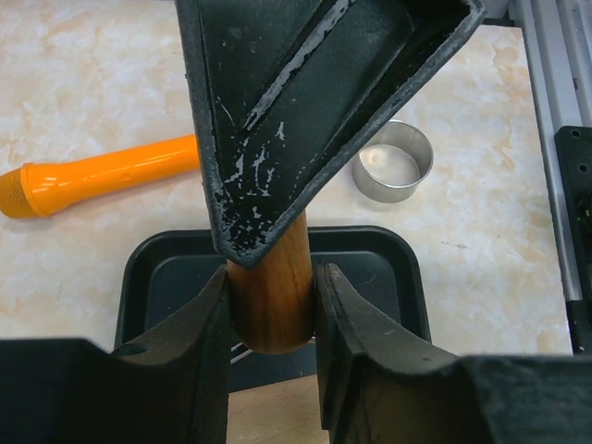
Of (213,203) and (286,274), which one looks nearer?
(213,203)

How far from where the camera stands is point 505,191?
38.8 cm

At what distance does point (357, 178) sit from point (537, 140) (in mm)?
196

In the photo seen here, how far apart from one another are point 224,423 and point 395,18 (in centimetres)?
11.5

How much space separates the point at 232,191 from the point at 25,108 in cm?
43.7

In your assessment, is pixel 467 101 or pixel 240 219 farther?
pixel 467 101

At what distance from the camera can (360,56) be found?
0.09 m

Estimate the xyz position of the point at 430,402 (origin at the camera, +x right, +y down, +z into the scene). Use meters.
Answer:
(0.017, 0.023, 0.051)

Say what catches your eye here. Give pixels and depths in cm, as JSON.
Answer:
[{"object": "pin", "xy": [271, 296], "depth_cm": 12.1}]

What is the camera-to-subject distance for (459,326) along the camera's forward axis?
0.34 metres

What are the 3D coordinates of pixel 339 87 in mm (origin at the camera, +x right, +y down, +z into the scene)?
(10, -31, 94)

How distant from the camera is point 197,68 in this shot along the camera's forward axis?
8.3cm

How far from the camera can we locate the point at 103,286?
1.118 ft

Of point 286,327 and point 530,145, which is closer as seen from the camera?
point 286,327

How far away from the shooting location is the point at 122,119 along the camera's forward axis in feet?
1.35

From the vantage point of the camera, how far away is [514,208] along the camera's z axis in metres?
0.38

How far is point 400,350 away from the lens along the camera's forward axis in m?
0.07

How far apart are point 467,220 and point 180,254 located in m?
0.26
